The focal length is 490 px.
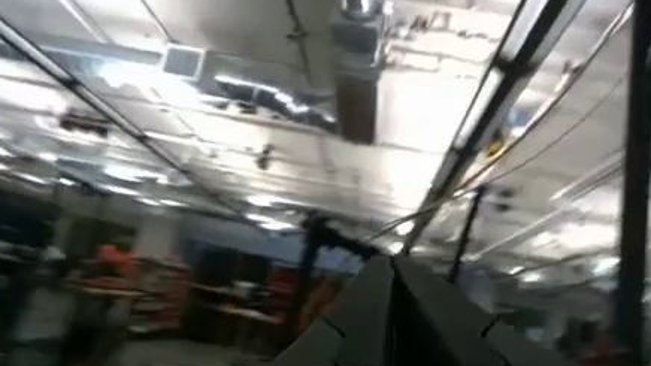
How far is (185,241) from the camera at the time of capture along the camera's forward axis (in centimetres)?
544.1

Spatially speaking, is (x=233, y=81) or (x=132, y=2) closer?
(x=132, y=2)

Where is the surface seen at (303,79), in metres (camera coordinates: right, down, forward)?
(-0.147, -0.721, 3.423)

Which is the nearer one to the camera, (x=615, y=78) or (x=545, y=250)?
(x=615, y=78)

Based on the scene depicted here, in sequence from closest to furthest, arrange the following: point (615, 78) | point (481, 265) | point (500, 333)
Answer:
point (500, 333), point (615, 78), point (481, 265)

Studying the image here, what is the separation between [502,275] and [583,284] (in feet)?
2.772

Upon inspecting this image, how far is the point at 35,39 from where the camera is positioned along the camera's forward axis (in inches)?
145.96

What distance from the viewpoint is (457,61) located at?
281.5 cm

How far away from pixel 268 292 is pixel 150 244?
4.547ft

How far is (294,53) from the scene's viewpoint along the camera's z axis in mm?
3162

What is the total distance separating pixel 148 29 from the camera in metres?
3.300

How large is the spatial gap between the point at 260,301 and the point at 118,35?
298.7 centimetres

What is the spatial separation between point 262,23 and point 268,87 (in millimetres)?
687

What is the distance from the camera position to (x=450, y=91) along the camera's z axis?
3178mm

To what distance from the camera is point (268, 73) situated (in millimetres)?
3455

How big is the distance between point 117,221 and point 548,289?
461.1cm

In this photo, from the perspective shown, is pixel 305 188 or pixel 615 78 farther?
pixel 305 188

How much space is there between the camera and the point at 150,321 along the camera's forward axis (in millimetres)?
4908

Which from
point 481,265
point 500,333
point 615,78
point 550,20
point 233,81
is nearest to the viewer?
point 500,333

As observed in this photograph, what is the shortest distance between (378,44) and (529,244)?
10.505ft

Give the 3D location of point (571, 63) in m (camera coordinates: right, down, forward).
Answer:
(1.347, -0.655, 2.585)

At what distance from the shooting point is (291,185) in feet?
18.201

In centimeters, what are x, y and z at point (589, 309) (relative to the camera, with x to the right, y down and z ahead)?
(259.0, 124.7, 457.7)
